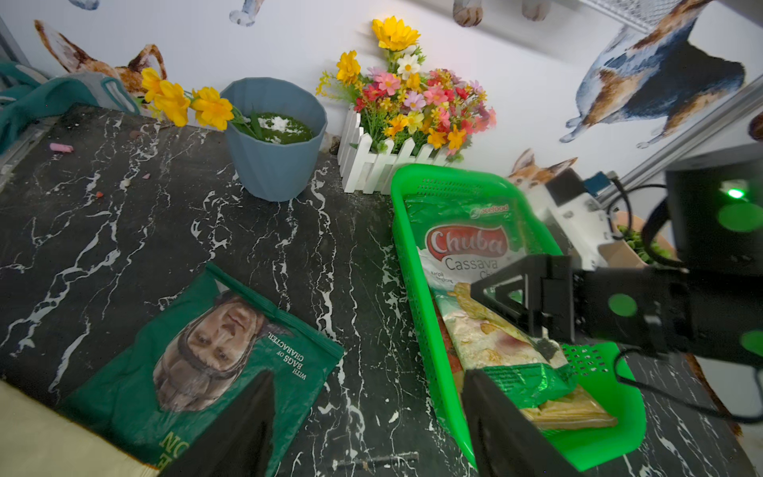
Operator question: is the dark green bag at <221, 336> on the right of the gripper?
No

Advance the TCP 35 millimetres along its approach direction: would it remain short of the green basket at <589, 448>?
Yes

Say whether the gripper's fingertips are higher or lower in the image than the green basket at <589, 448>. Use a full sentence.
In the image, the gripper's fingertips appear higher than the green basket at <589, 448>.

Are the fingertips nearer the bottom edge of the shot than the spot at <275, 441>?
No.

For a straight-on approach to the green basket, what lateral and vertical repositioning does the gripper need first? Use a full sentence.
Getting the TCP in line with the green basket takes 214 millimetres to the right and 209 millimetres down.

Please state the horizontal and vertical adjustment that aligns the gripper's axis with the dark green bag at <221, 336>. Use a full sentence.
The gripper should go 162 millimetres to the left and 132 millimetres down.

